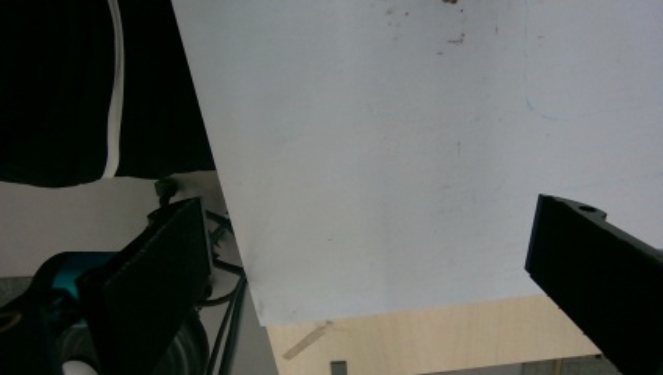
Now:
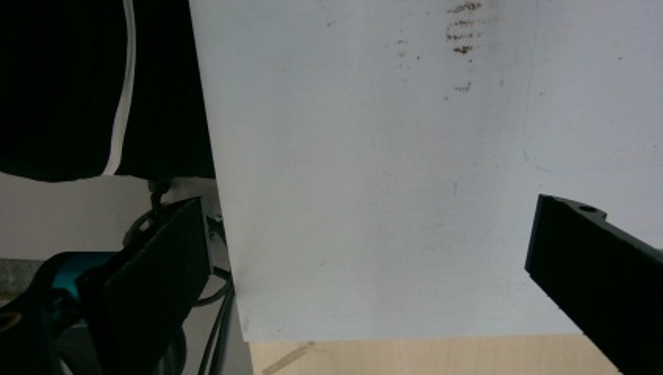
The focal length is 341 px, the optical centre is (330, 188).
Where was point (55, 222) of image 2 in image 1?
[69, 236]
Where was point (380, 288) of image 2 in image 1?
[392, 258]
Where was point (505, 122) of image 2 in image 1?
[504, 72]
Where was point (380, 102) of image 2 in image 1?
[372, 64]
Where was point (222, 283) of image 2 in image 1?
[235, 278]
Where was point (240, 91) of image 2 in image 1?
[228, 69]
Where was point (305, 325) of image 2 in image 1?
[321, 304]
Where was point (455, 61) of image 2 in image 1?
[446, 13]
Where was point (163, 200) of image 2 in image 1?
[171, 204]
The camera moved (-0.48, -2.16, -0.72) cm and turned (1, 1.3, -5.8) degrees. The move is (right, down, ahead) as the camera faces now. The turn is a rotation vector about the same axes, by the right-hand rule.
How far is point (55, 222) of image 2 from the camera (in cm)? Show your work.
In image 1: (69, 236)
Lens distortion: small
With the camera's turn undone = (69, 236) rotated by (-1, -1.3, 5.8) degrees = (52, 215)
Disparity in y = 215 − 222 = -7 px, too small to triangulate
Depth by eye ≈ 114.1 cm
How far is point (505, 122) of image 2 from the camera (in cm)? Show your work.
In image 1: (504, 72)
Lens distortion: small
With the camera's turn undone = (504, 72) rotated by (-1, -1.3, 5.8) degrees = (504, 97)
Disparity in y = 97 − 122 = -25 px
Pixels from centre = 97 − 188 = -91 px
Depth = (focal length × move down − pixels from centre × move ahead) ÷ disparity = (341 × (-2.16) − (-91) × (-0.72)) ÷ (-25) = (-736.56 − 65.52) ÷ (-25) = -802.08 ÷ (-25) = 32.1 cm
